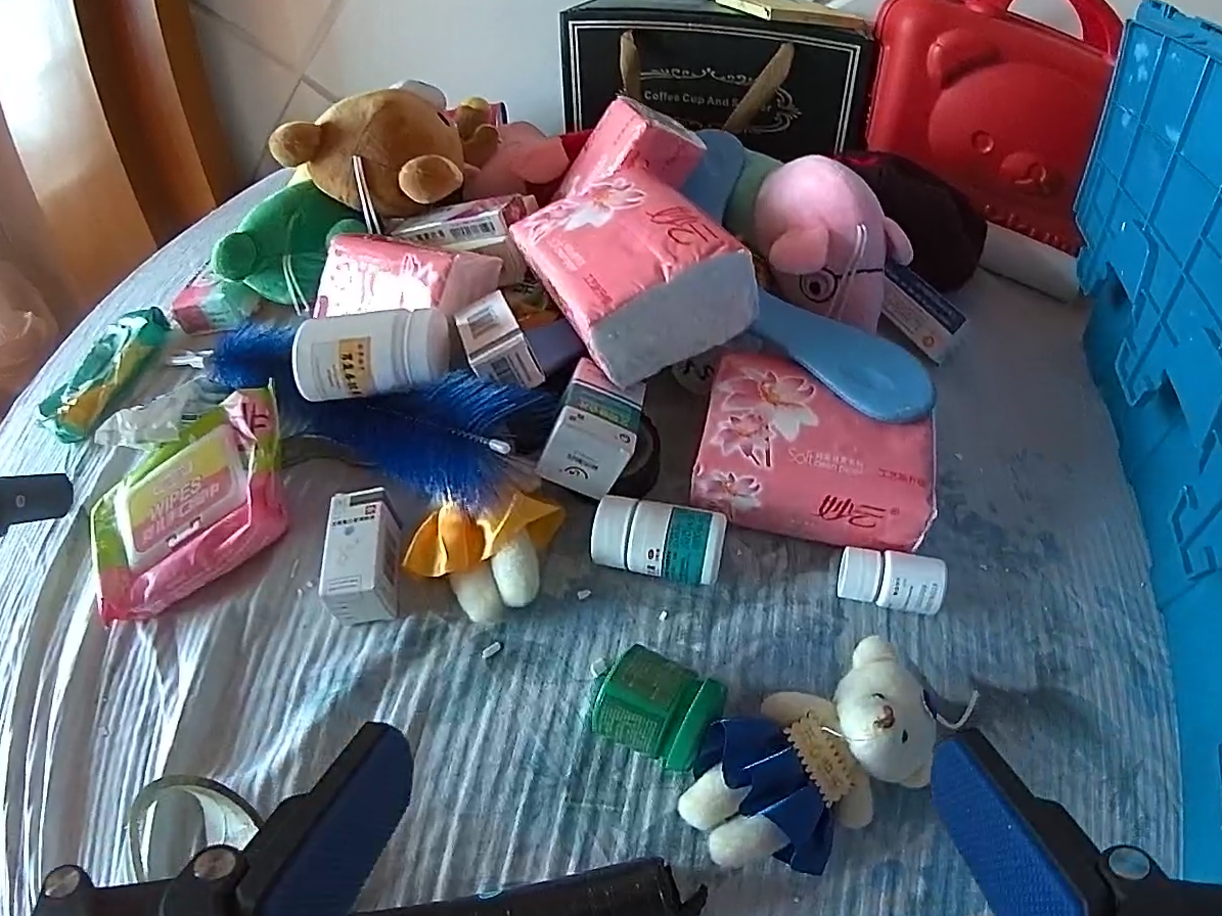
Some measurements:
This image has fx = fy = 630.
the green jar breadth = 45 millimeters
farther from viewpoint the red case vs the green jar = the red case
